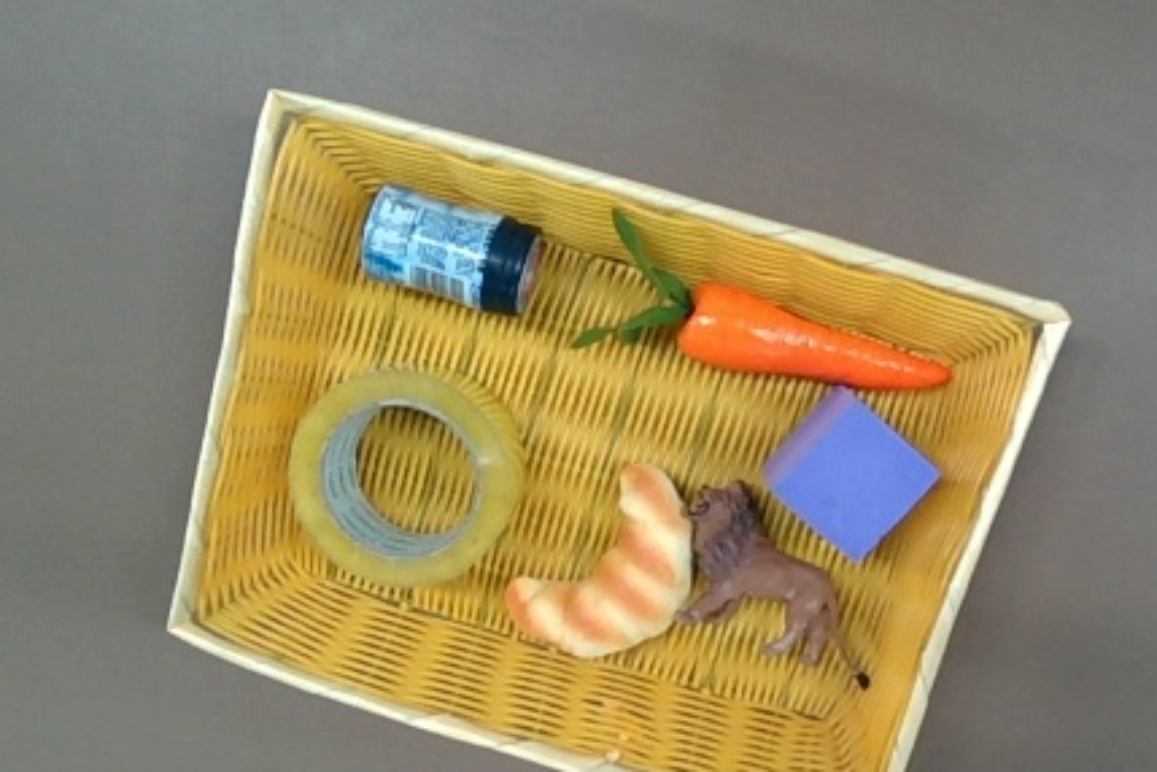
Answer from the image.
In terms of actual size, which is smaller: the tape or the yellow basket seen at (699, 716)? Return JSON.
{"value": "tape"}

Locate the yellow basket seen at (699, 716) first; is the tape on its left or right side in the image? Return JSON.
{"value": "left"}

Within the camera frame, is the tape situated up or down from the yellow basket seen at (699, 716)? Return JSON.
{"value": "up"}

